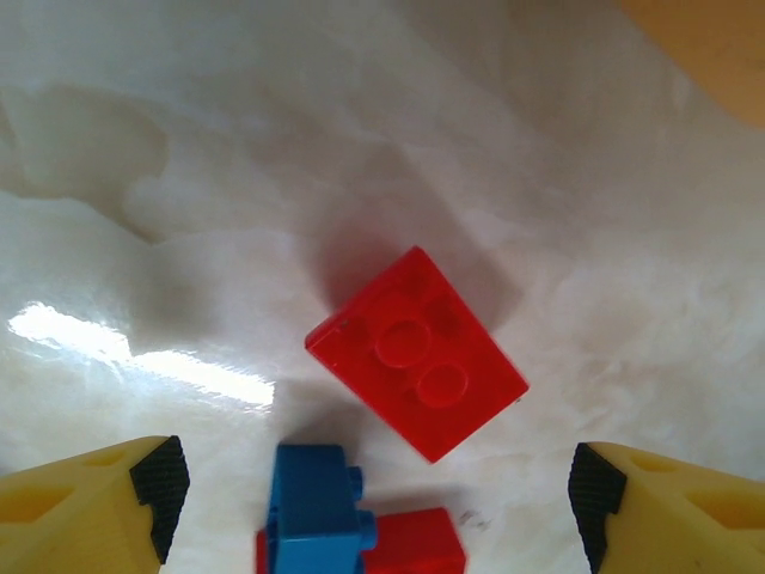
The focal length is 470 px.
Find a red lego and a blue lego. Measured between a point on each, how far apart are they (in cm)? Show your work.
Red lego: pixel (416, 353), depth ≈ 10.6 cm
Blue lego: pixel (313, 508), depth ≈ 11.5 cm
Gap across the image ≈ 4.7 cm
Depth gap = 11.5 - 10.6 = 0.9 cm
Distance = √(gap across the image² + depth gap²) = √(4.7² + 0.9²) = 4.8 cm
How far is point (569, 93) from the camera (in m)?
0.113
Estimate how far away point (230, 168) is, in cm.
10.3
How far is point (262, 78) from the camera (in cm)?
9.8
